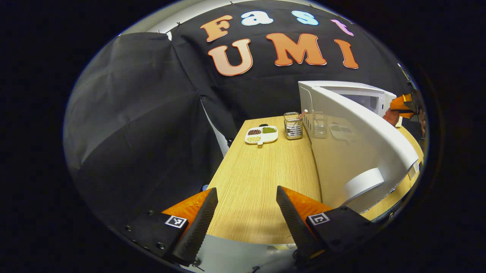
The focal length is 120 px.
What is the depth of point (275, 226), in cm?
20.7
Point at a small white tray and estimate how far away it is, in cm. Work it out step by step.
Location: (267, 137)
Opposite edges: (244, 138), (278, 133)
Size in pixels = sqrt((278 - 244)^2 + (138 - 133)^2) = 34 px
Real size: about 17.1 cm
Depth = focal length * real size / size in pixels = 120 * 17.1 / 34 = 60.4 cm
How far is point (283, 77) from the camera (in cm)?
69.0
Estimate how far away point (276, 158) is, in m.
0.446
